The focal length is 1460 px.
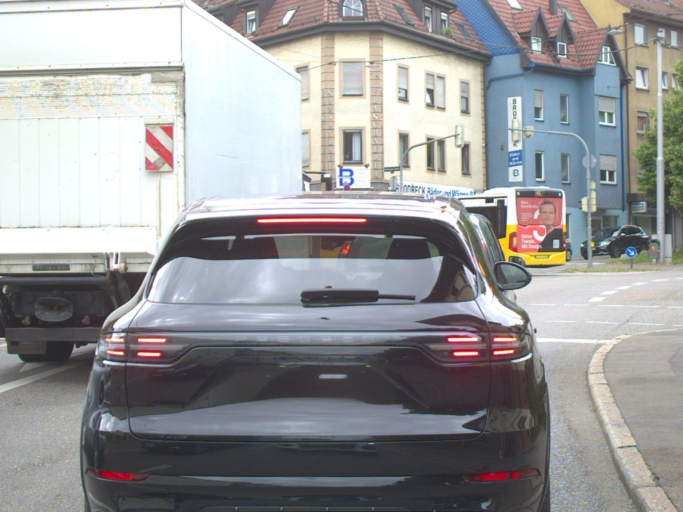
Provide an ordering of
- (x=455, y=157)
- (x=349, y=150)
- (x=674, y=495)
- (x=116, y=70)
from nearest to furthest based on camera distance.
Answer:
(x=674, y=495), (x=116, y=70), (x=349, y=150), (x=455, y=157)

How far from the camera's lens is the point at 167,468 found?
5.65 metres

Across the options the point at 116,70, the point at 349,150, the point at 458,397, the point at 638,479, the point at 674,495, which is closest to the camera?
the point at 458,397

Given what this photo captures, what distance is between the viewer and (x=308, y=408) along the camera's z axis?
18.1 feet

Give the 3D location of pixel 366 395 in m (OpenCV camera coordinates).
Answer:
(0.10, 0.53, 5.61)

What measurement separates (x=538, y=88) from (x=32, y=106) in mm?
66136

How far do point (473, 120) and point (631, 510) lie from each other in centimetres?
6910

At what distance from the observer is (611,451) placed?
31.7 feet

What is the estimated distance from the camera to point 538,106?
77.7 m

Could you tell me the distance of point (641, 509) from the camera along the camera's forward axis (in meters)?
7.85

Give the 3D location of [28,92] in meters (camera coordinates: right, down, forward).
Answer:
(-2.85, -1.48, 13.35)

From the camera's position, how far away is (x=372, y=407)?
18.1 ft

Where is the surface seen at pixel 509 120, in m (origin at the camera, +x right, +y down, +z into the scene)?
(9.06, -7.22, 78.50)

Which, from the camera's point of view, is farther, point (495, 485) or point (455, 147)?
point (455, 147)

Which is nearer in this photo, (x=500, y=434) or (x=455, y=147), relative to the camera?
(x=500, y=434)

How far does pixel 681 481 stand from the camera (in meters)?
8.14

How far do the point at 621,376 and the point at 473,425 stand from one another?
818 cm

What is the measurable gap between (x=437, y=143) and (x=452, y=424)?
222 feet

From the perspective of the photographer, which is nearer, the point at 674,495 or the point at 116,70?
the point at 674,495

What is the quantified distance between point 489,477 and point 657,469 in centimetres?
332

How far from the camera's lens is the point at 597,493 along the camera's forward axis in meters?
8.23

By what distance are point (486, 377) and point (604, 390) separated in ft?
23.5

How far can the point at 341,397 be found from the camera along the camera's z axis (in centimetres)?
554
